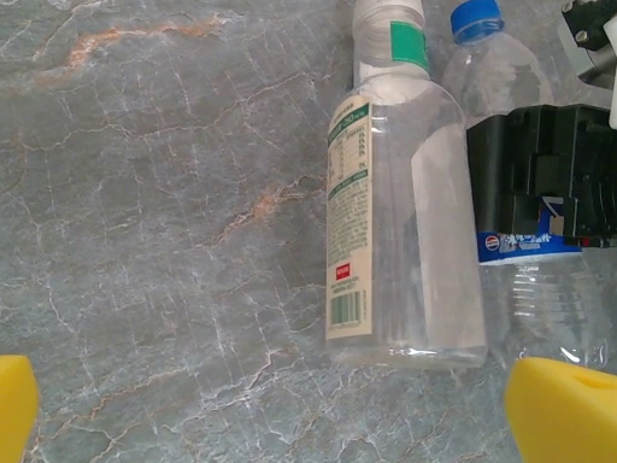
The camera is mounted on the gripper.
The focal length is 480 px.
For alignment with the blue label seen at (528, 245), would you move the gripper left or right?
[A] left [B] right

[B] right

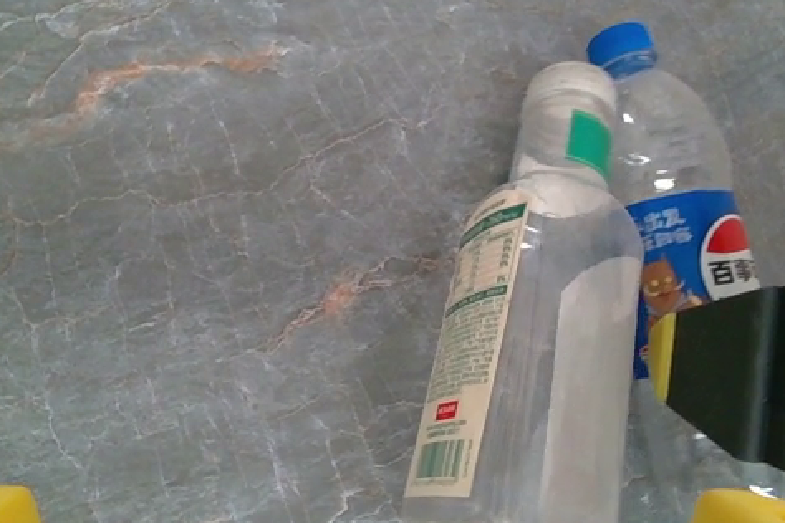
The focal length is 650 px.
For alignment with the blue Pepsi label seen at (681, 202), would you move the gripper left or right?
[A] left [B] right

[B] right

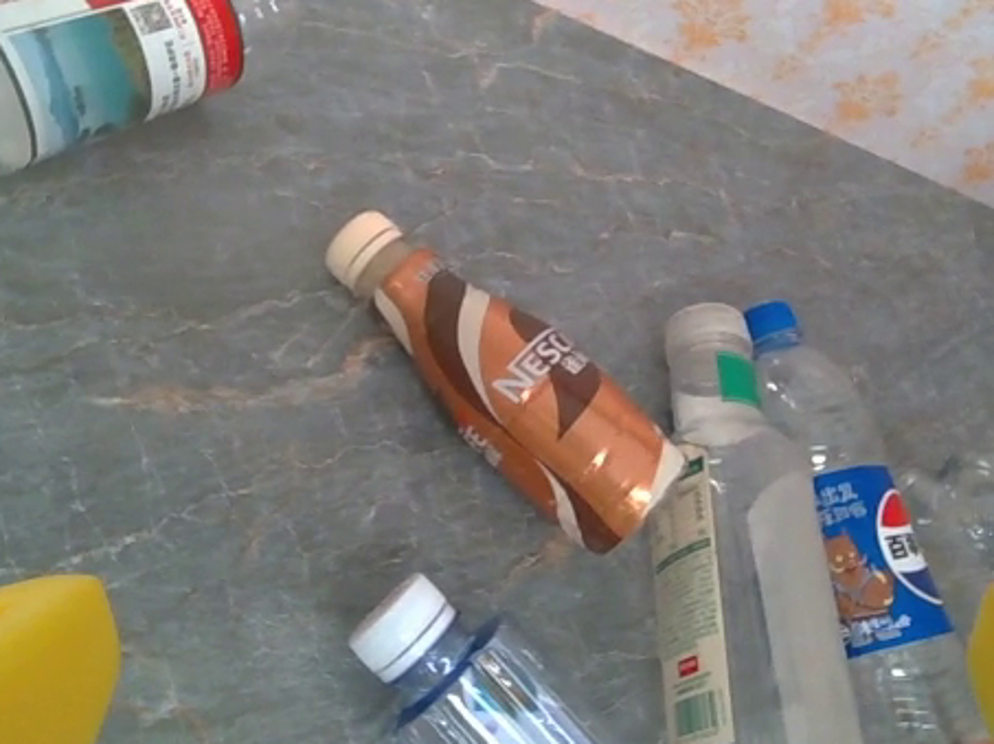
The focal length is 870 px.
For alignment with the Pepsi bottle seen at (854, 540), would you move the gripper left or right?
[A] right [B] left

[A] right

